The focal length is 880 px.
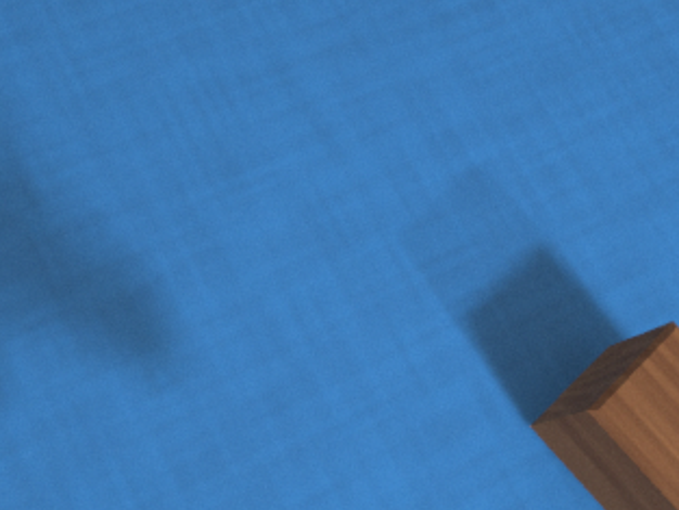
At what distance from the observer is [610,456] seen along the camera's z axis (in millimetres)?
223

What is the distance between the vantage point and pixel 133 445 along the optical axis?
22.2 cm

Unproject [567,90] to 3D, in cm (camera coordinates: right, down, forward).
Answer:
(7.3, -5.3, 28.7)

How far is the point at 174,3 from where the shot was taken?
264 millimetres

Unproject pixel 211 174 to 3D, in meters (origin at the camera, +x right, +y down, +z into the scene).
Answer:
(-0.037, -0.023, 0.250)

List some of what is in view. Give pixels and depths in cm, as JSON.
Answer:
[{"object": "block", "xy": [651, 428], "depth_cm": 21.8}]

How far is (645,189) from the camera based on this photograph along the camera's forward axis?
282 mm

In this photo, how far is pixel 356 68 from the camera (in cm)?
27.2

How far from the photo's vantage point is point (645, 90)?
11.55 inches

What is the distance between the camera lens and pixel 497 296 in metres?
0.259

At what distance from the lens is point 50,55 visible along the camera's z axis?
250 mm
